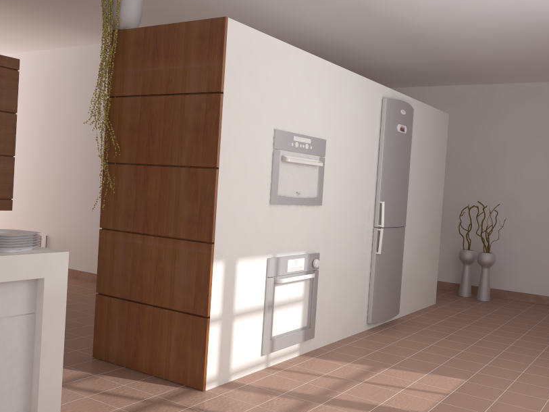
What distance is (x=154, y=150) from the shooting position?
345 centimetres

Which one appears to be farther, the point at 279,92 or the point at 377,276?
the point at 377,276

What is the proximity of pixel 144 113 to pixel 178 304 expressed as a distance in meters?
1.12

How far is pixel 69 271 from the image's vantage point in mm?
6565

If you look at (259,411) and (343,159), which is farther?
(343,159)

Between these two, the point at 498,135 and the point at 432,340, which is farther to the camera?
the point at 498,135

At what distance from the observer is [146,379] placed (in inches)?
133

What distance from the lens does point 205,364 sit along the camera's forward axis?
3229 mm

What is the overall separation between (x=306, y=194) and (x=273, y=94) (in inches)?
28.9

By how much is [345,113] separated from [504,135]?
11.0 feet

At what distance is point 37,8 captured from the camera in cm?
514

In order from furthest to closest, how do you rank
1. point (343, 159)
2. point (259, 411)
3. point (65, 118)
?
point (65, 118), point (343, 159), point (259, 411)

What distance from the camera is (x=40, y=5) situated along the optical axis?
5052 millimetres

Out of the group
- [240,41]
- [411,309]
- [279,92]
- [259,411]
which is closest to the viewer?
[259,411]

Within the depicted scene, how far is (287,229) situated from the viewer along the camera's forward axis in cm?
380

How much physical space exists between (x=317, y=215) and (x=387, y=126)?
1.19 m

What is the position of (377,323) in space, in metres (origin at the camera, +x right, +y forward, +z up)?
(0.88, 5.06, -1.00)

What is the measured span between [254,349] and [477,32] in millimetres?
3169

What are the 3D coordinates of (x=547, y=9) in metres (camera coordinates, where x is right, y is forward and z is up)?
(1.93, 4.17, 1.39)

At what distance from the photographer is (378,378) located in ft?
11.9

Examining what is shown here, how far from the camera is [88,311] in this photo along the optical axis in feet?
16.5

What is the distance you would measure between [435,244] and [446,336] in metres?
1.52

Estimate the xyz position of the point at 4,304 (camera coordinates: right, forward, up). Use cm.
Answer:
(-103, 233, -38)
